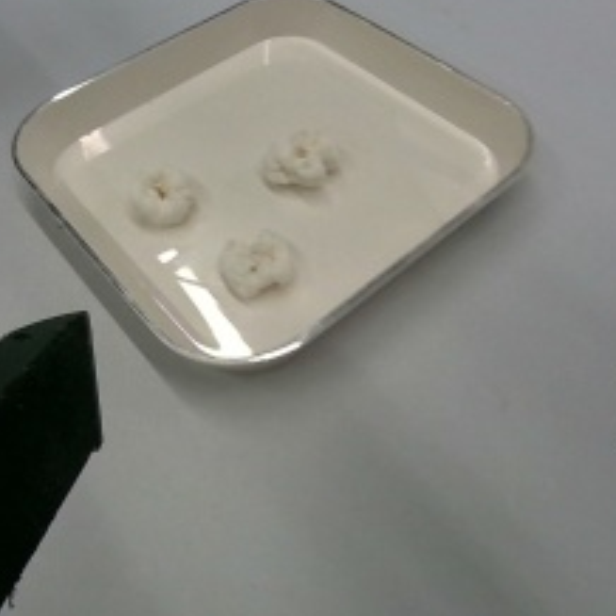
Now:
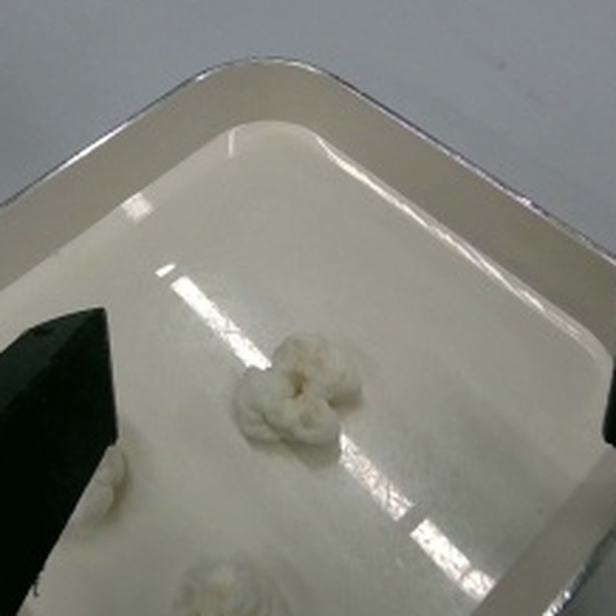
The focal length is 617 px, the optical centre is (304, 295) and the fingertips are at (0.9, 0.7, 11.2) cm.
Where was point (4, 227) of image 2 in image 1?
[114, 82]
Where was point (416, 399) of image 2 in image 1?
[373, 170]
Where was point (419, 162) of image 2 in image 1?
[381, 51]
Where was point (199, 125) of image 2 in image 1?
[246, 33]
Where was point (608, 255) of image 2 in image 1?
[490, 91]
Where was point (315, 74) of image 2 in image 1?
[321, 3]
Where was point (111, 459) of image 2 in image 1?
[185, 198]
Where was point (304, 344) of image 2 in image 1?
[306, 132]
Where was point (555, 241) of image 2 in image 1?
[459, 87]
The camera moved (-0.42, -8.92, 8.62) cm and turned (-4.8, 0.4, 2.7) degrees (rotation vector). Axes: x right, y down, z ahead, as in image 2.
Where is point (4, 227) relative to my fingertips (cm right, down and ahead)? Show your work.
In image 1: (114, 82)
Lens distortion: small
Without the rotation = (114, 82) rotated by (4.8, -0.4, -2.7) degrees = (92, 32)
Disparity in y = 32 - 227 = -195 px
Pixels from centre = 32 - 295 = -263 px
Depth = (focal length * move down - pixels from centre * move ahead) / disparity = (617 * (-8.92) - (-263) * 8.62) / (-195) = (-5503.64 - (-2267.06)) / (-195) = -3236.58 / (-195) = 16.6 cm
Right of the camera = (x - centre x) * depth / focal length = (4 - 304) * 16.6 / 617 = -8.1 cm
Down from the camera = (y - centre y) * depth / focal length = (227 - 295) * 16.6 / 617 = -1.8 cm
From the fingertips = (right, down, depth) - fingertips = (-8.1, -1.8, 16.6) - (0.9, 0.7, 11.2) = (-9.0, -2.5, 5.4) cm
Between the fingers? no
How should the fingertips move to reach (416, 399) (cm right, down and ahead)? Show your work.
In image 1: (373, 170)
Lens distortion: small
Without the rotation = (373, 170) rotated by (4.8, -0.4, -2.7) degrees = (363, 112)
Disparity in y = 112 - 399 = -287 px
Pixels from centre = 112 - 295 = -183 px
Depth = (focal length * move down - pixels from centre * move ahead) / disparity = (617 * (-8.92) - (-183) * 8.62) / (-287) = (-5503.64 - (-1577.46)) / (-287) = -3926.18 / (-287) = 13.7 cm
Right of the camera = (x - centre x) * depth / focal length = (416 - 304) * 13.7 / 617 = 2.5 cm
Down from the camera = (y - centre y) * depth / focal length = (399 - 295) * 13.7 / 617 = 2.3 cm
From the fingertips = (right, down, depth) - fingertips = (2.5, 2.3, 13.7) - (0.9, 0.7, 11.2) = (1.6, 1.6, 2.5) cm
Between the fingers? no
